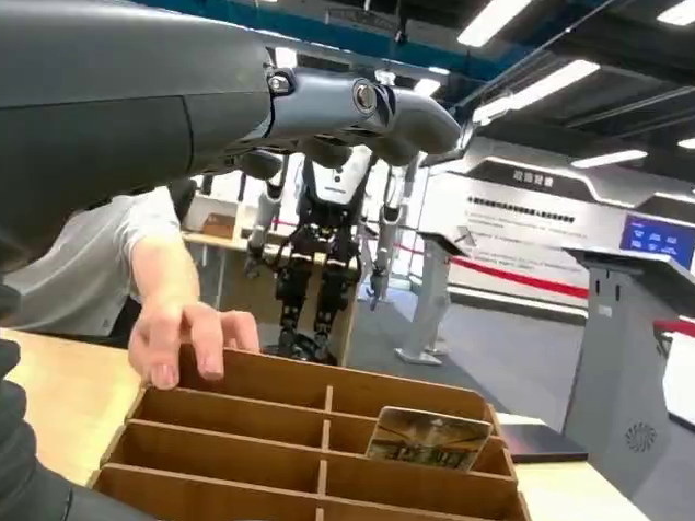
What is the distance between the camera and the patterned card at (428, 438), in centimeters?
Somewhere near 22.8 cm.
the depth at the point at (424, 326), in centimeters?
I'd estimate 342.6 cm.
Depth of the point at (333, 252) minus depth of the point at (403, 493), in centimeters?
Roughly 192.1 cm farther from the camera.
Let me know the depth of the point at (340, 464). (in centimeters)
23.2 cm, roughly.
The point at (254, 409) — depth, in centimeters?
About 25.8 cm.
